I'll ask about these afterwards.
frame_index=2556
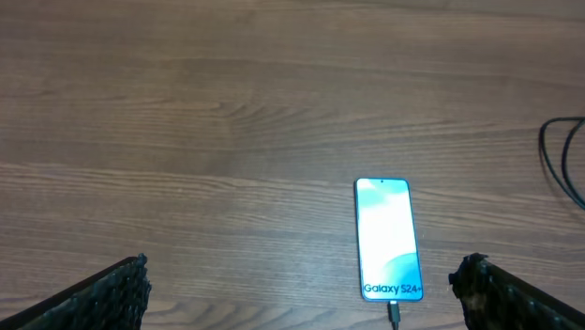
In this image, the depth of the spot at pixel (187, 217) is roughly 398 mm.
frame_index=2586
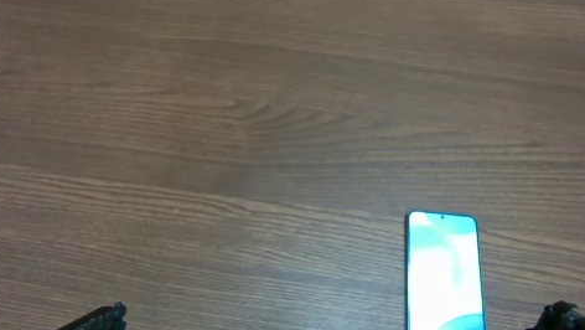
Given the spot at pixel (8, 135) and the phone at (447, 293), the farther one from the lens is the spot at pixel (8, 135).
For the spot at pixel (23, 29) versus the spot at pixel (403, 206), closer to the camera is the spot at pixel (403, 206).
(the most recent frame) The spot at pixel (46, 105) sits 476 mm from the camera.
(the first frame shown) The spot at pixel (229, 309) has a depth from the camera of 357 mm.
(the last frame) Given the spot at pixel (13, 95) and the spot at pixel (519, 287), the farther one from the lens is the spot at pixel (13, 95).
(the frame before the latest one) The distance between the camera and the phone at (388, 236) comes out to 395 mm.
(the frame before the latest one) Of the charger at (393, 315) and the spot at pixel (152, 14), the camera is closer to the charger at (393, 315).
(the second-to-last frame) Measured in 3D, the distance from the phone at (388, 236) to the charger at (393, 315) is 93 mm.
